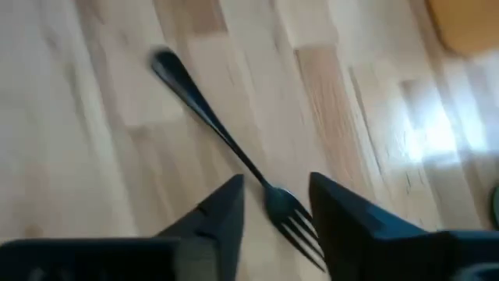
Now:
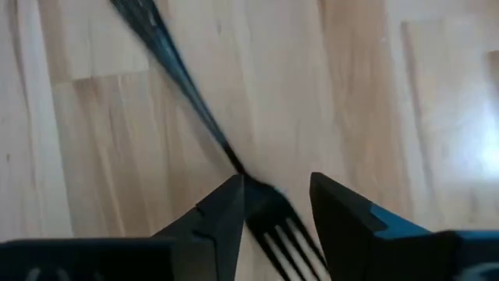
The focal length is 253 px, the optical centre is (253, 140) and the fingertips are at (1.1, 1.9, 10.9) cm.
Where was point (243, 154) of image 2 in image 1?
[261, 168]
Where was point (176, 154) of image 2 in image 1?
[212, 175]
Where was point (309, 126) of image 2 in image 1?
[301, 142]
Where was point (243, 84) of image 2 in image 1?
[254, 118]
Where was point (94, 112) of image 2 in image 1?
[146, 150]
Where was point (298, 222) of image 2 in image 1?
[304, 212]
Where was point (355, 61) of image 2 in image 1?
[324, 94]
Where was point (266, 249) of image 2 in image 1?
[285, 235]
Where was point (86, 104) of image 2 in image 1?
[139, 145]
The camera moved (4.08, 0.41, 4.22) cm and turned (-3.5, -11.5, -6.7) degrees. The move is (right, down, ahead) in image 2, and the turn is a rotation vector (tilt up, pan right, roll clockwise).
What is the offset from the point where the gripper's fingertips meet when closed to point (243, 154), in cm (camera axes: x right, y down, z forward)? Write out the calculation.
Match in image 1: (261, 168)
Lens distortion: small
Without the rotation = (261, 168) rotated by (3.5, 11.5, 6.7) degrees = (310, 157)
Disparity in x = 310 - 243 = 67 px
Pixels from centre = 310 - 253 = 57 px
Depth = (focal length * move right - pixels from centre * move ahead) / disparity = (253 * 4.08 - 57 * 4.22) / 67 = (1032.24 - 240.54) / 67 = 791.7 / 67 = 11.8 cm
Right of the camera = (x - centre x) * depth / focal length = (243 - 253) * 11.8 / 253 = -0.5 cm
Down from the camera = (y - centre y) * depth / focal length = (154 - 140) * 11.8 / 253 = 0.7 cm
From the fingertips = (right, down, depth) - fingertips = (-0.5, 0.7, 11.8) - (1.1, 1.9, 10.9) = (-1.6, -1.2, 0.9) cm
Would the fingertips close on that exact spot? maybe
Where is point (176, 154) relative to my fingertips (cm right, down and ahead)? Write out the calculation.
Match in image 1: (212, 175)
Lens distortion: small
Without the rotation = (212, 175) rotated by (3.5, 11.5, 6.7) degrees = (260, 157)
Disparity in x = 260 - 176 = 84 px
Pixels from centre = 260 - 253 = 7 px
Depth = (focal length * move right - pixels from centre * move ahead) / disparity = (253 * 4.08 - 7 * 4.22) / 84 = (1032.24 - 29.54) / 84 = 1002.7 / 84 = 11.9 cm
Right of the camera = (x - centre x) * depth / focal length = (176 - 253) * 11.9 / 253 = -3.6 cm
Down from the camera = (y - centre y) * depth / focal length = (154 - 140) * 11.9 / 253 = 0.7 cm
From the fingertips = (right, down, depth) - fingertips = (-3.6, 0.7, 11.9) - (1.1, 1.9, 10.9) = (-4.7, -1.2, 1.0) cm
Would the fingertips close on that exact spot? maybe
